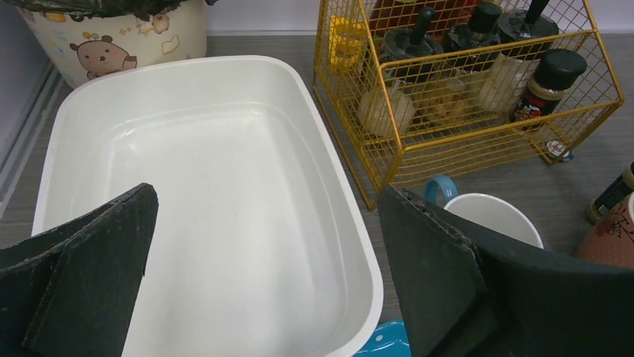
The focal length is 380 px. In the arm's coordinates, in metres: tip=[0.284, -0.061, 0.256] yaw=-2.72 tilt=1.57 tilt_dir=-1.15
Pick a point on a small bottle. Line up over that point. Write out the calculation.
Small bottle: at (562, 66)
Spot straight below the gripper: (270, 345)
Offset right in the picture: about 0.288 m
Offset up in the picture: about 0.219 m
Picture right, in the arm's axes = (cos(yaw), sin(yaw)) = (cos(-2.72), sin(-2.72)) = (-0.912, -0.409)
Picture up, in the arm's axes = (-sin(yaw), cos(yaw)) = (0.409, -0.912)
Move = offset right * picture right + offset up * picture up = 0.288 * (-0.912, -0.409) + 0.219 * (0.409, -0.912) = (-0.173, -0.318) m
Target = tip + move = (0.284, -0.061) + (-0.173, -0.318) = (0.111, -0.379) m
Distance to move = sqrt((-0.173)^2 + (-0.318)^2) = 0.362 m
Already lined up (within 0.02 m)? 0.362 >= 0.02, so no
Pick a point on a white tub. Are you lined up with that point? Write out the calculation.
White tub: at (205, 127)
Spot straight below the gripper: (270, 345)
Offset right in the picture: about -0.088 m
Offset up in the picture: about 0.255 m
Picture right, in the arm's axes = (cos(yaw), sin(yaw)) = (cos(-2.72), sin(-2.72)) = (-0.912, -0.409)
Picture up, in the arm's axes = (-sin(yaw), cos(yaw)) = (0.409, -0.912)
Move = offset right * picture right + offset up * picture up = -0.088 * (-0.912, -0.409) + 0.255 * (0.409, -0.912) = (0.185, -0.197) m
Target = tip + move = (0.284, -0.061) + (0.185, -0.197) = (0.469, -0.258) m
Distance to move = sqrt(0.185^2 + (-0.197)^2) = 0.270 m
Lined up (within 0.02 m)? 0.270 >= 0.02, so no
